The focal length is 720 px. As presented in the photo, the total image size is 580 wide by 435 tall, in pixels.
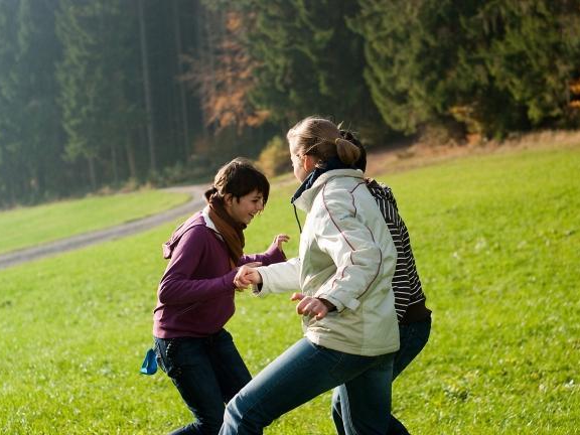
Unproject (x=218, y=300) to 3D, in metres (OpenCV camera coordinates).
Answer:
(-0.43, 0.50, 4.32)

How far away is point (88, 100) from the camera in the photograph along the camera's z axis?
5239 centimetres

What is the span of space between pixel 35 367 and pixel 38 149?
49861 mm

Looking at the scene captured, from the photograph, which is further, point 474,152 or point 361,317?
point 474,152

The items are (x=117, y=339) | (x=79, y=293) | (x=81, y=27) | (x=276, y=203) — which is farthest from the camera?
(x=81, y=27)

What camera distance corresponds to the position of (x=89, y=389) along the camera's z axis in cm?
747

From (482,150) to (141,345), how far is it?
74.3 ft

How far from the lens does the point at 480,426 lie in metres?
5.51

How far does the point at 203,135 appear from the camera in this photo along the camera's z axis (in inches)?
2208

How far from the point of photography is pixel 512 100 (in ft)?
93.6

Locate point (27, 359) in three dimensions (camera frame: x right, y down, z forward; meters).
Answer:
(-3.42, 1.86, 9.44)

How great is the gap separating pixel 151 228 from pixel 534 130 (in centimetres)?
1558

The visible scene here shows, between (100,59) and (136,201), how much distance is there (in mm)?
17601

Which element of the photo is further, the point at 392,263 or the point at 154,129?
the point at 154,129

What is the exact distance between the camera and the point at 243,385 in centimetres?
438

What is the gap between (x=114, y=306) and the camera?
1398 cm

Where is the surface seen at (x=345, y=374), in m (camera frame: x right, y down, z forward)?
(0.26, 0.72, 3.31)

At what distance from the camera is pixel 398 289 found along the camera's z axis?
3.63m

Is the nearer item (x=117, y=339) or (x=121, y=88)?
(x=117, y=339)

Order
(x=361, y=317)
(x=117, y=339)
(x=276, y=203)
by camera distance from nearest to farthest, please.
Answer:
(x=361, y=317), (x=117, y=339), (x=276, y=203)

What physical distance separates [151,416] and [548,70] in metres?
23.7

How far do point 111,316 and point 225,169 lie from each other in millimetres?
9533

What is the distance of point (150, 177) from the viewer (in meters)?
51.3
